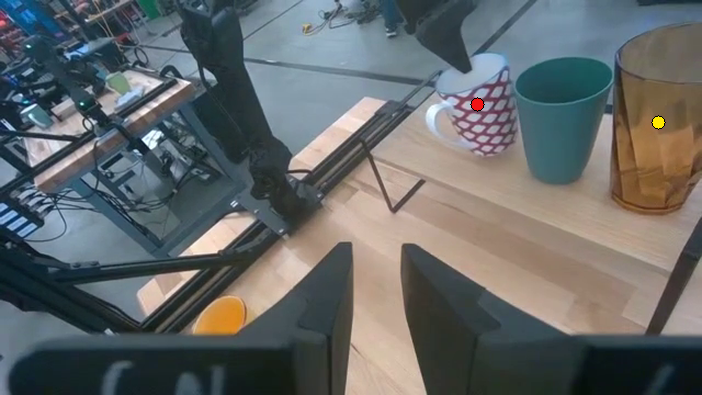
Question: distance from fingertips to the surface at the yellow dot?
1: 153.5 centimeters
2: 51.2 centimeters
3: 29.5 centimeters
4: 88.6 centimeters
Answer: 3

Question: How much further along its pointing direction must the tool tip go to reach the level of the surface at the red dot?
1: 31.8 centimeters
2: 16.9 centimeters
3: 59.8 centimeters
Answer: 1

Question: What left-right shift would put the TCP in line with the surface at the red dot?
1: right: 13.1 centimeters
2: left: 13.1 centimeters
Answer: 1

